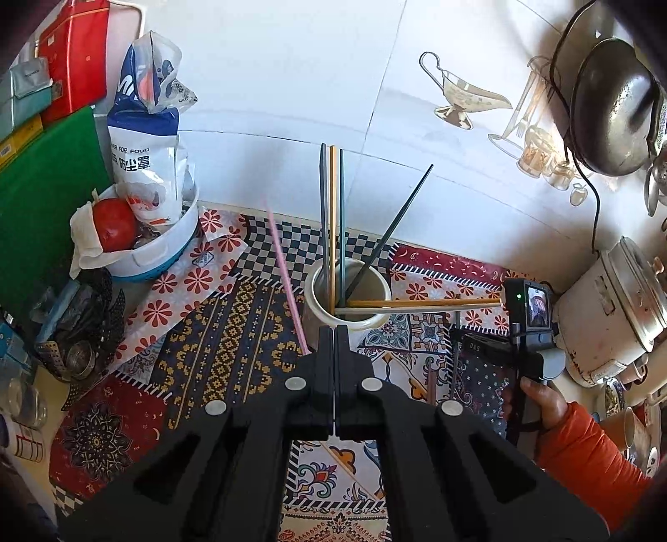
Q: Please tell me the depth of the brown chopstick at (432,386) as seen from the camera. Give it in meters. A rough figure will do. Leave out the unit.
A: 0.29
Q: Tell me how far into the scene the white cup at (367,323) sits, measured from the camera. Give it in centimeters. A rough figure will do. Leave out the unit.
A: 24
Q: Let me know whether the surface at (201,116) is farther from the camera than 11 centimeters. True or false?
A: true
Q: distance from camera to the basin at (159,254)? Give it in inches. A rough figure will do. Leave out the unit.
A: 10
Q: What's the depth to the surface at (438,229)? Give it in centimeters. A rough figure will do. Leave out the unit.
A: 38
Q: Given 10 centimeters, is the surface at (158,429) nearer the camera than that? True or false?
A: false
